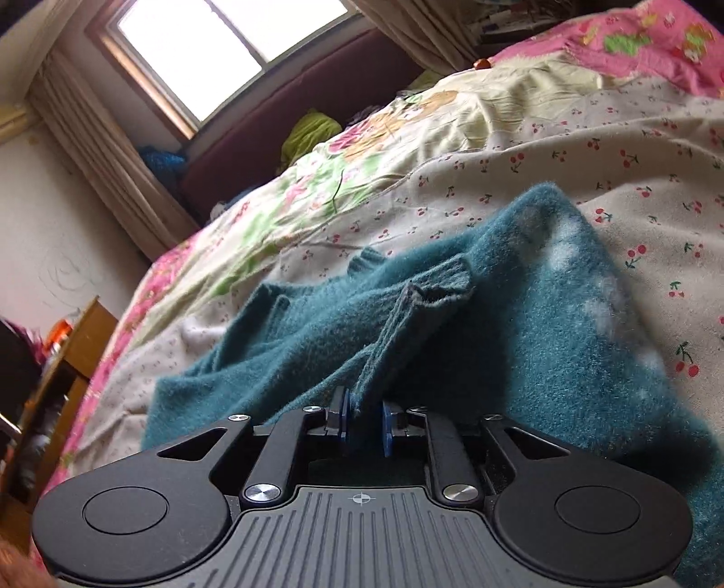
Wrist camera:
distance camera to the surface at (x=184, y=185) (inches) ... 73.8
depth to the surface at (x=511, y=175) (inches) ... 10.1
the surface at (x=452, y=386)-the surface at (x=550, y=67) closer to camera ... surface at (x=452, y=386)
the surface at (x=428, y=399)/the surface at (x=550, y=62) farther from lens ... surface at (x=550, y=62)
Distance (the surface at (x=276, y=107), the surface at (x=452, y=386)) (inches) ... 76.9
the surface at (x=276, y=107) distance to camera (inches) ... 62.9
distance between the surface at (x=184, y=185) and the surface at (x=550, y=67) (inches) ... 84.5
